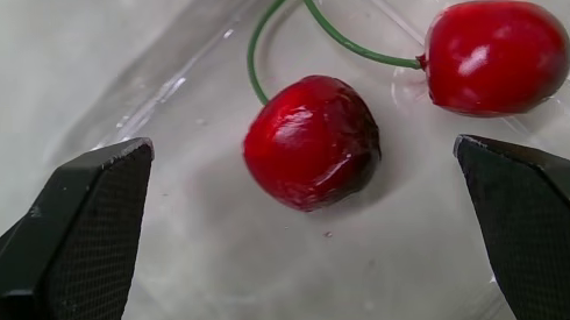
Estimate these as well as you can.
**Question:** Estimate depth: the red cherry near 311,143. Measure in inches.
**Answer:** 3.9 in.

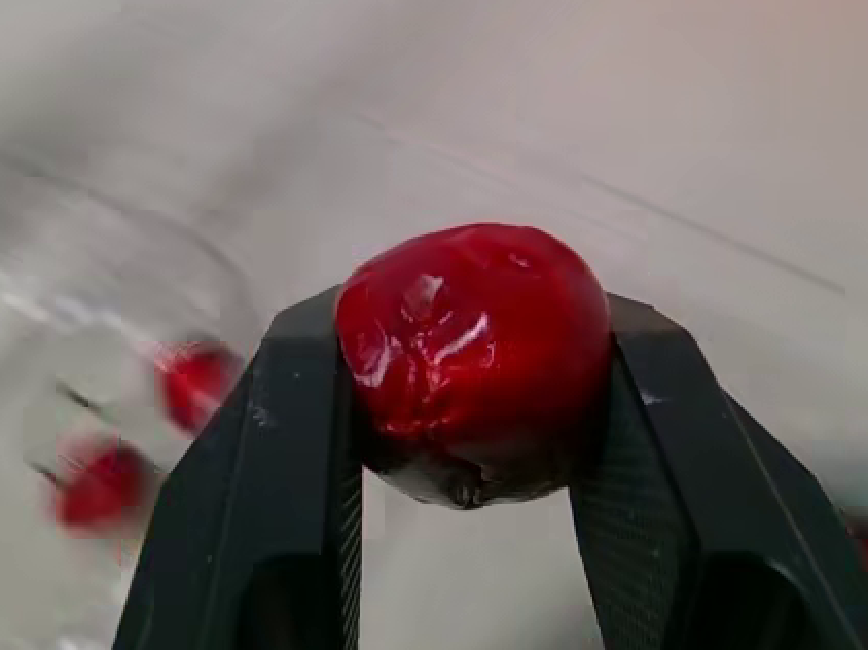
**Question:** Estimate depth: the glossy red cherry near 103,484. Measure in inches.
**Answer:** 10.5 in.

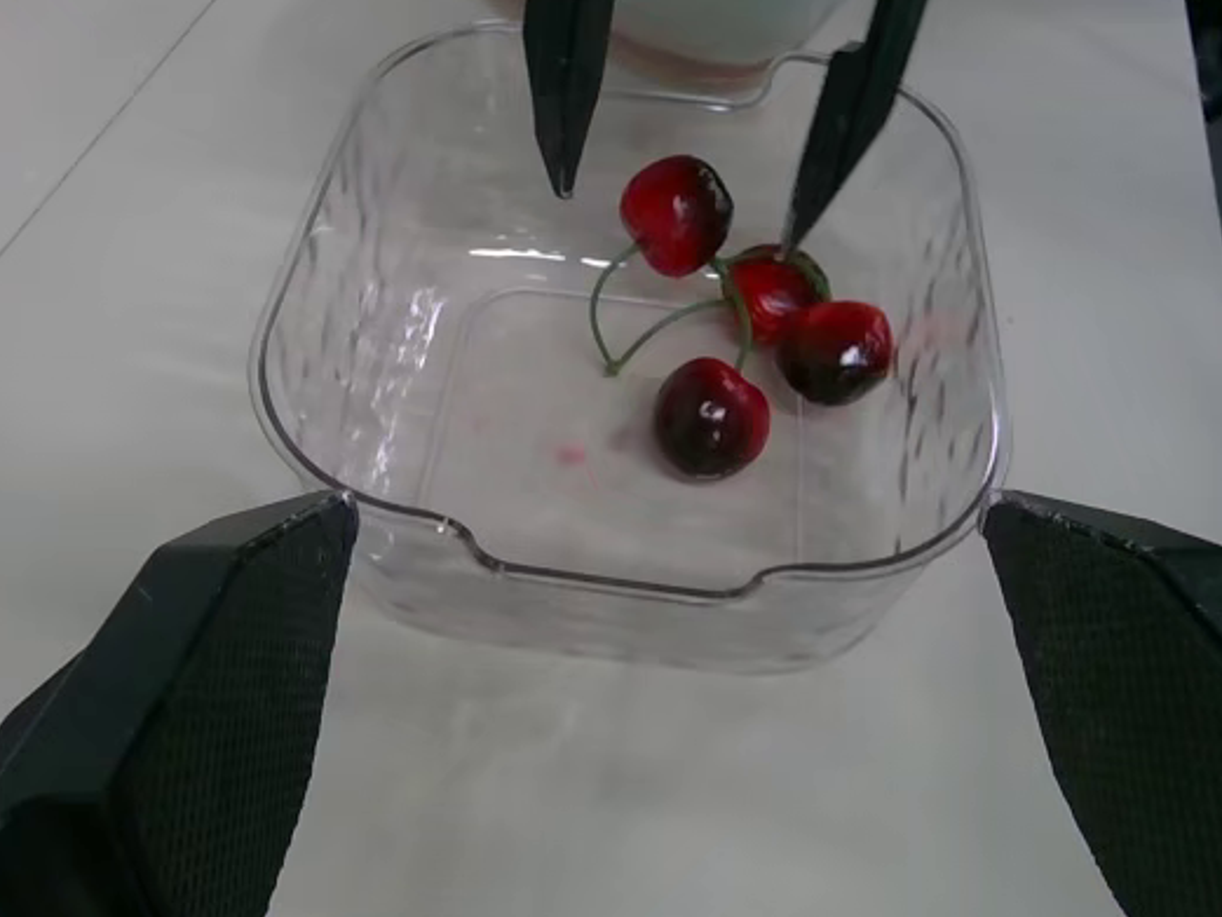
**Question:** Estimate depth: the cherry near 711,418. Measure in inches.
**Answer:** 9.4 in.

